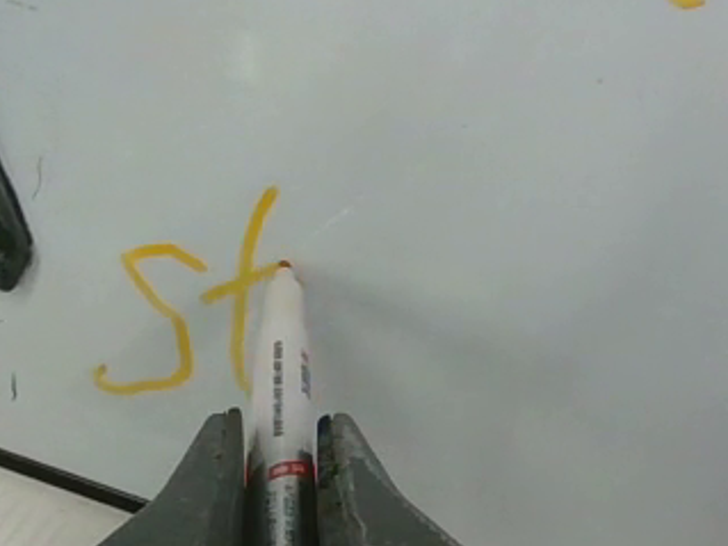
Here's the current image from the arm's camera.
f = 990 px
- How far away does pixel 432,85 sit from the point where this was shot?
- Approx. 19.7 centimetres
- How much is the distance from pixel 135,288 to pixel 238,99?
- Approx. 5.4 centimetres
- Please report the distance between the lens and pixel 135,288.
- Approx. 23.1 centimetres
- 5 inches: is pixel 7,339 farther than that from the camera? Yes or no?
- Yes
